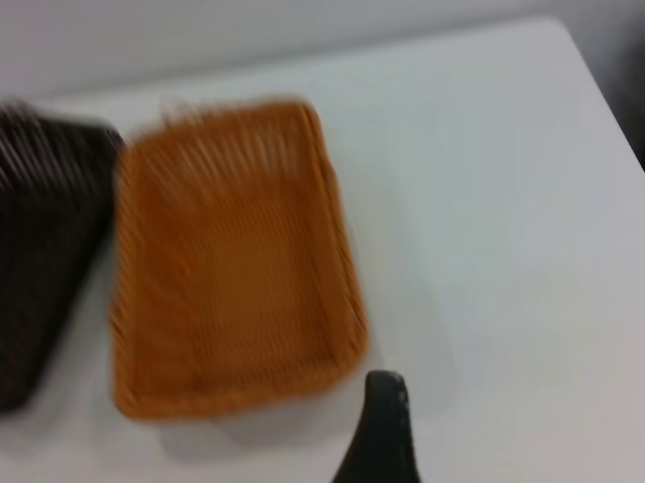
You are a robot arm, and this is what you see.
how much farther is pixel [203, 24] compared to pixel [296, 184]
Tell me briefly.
The gap is 120 mm.

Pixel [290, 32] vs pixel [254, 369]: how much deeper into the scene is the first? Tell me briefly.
The gap is 244 mm.

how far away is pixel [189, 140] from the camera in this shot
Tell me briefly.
It's about 625 mm away.

